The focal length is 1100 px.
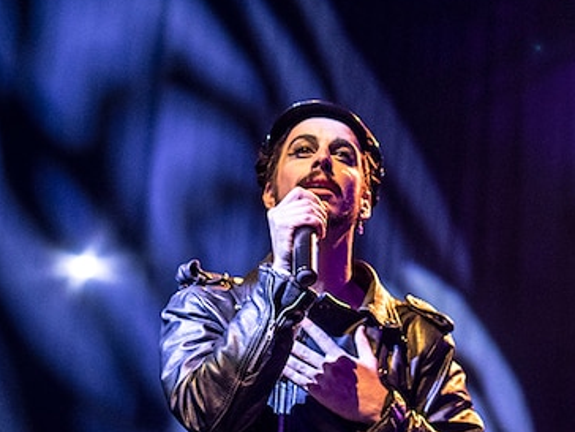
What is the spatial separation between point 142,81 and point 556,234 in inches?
102

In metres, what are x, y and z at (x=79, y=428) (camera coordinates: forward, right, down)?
(4.16, -0.77, 0.78)

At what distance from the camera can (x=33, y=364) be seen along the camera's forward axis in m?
4.13

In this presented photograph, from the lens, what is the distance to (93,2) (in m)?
4.52

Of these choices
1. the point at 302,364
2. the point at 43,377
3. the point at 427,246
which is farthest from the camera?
the point at 427,246

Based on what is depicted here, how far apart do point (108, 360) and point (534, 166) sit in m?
2.79

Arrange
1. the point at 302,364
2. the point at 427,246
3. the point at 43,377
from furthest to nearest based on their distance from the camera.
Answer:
the point at 427,246, the point at 43,377, the point at 302,364

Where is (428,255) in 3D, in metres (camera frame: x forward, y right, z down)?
(5.40, 0.69, 0.19)

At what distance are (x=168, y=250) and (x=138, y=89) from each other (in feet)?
2.23

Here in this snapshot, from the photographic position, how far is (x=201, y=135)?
4.64 metres

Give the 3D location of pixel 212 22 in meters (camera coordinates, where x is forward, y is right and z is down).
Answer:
(4.80, -0.33, -0.84)

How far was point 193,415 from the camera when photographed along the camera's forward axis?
185 cm

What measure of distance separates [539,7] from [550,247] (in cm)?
134

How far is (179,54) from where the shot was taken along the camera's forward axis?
184 inches

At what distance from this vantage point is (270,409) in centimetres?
199

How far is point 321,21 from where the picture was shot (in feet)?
16.9

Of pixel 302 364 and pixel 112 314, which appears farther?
pixel 112 314

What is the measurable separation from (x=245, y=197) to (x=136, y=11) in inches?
35.6

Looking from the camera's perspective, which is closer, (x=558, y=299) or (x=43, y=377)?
(x=43, y=377)

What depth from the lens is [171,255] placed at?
446 centimetres

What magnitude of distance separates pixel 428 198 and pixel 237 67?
1268mm

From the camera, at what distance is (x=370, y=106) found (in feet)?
17.3

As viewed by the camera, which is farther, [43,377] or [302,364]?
[43,377]
